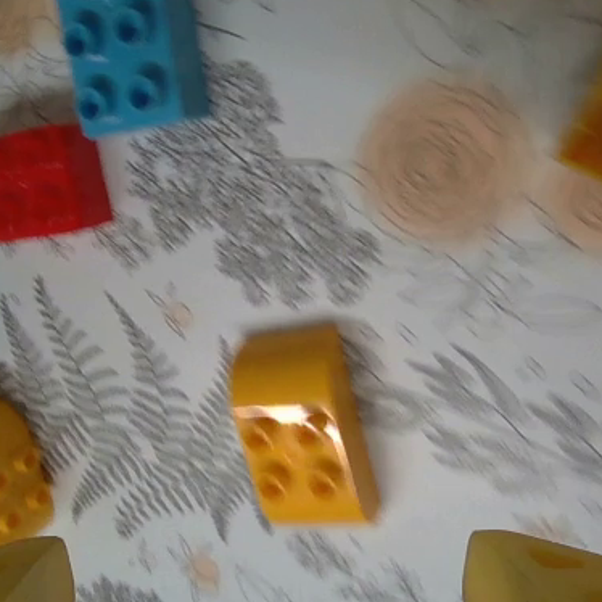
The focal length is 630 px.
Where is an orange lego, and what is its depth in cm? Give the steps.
Pixel: (300, 424)
Endpoints: (276, 329), (322, 523)
Apparent span = sqrt((322 - 276)^2 + (523 - 329)^2) = 199 px
Physical span ≈ 5.9 cm
Depth = focal length * physical span / apparent span = 630 * 5.9 / 199 = 18.7 cm
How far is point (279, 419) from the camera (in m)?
0.18
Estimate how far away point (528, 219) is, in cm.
15.7
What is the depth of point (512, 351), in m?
0.17
